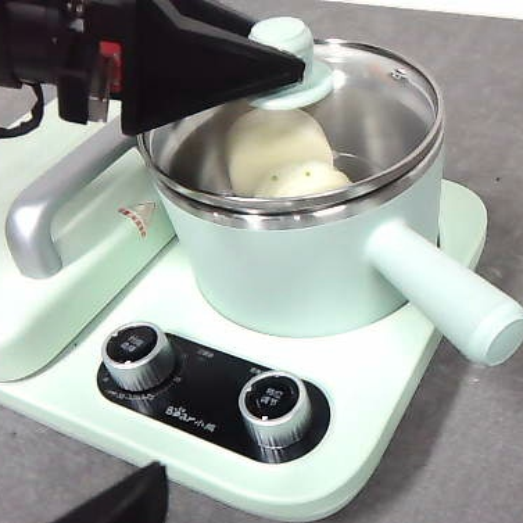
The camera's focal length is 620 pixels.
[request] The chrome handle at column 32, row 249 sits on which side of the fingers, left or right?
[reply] left
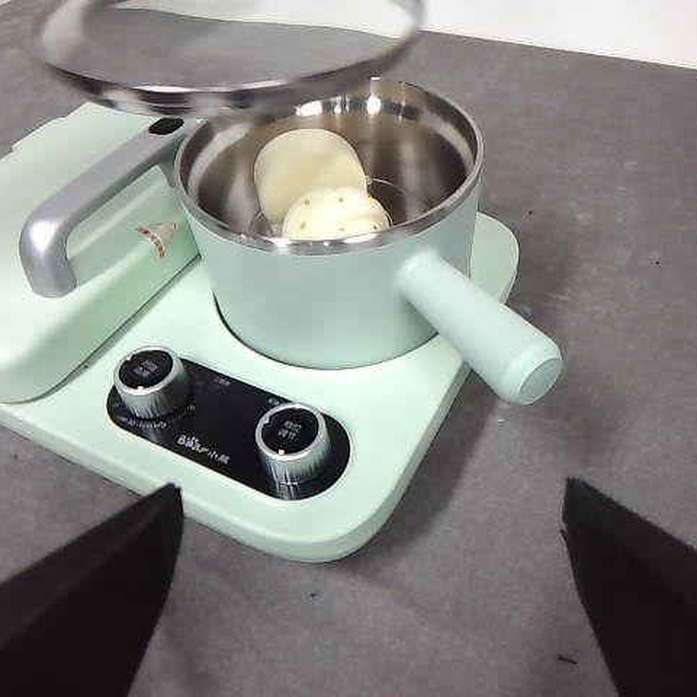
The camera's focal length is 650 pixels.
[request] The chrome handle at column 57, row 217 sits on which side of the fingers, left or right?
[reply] left
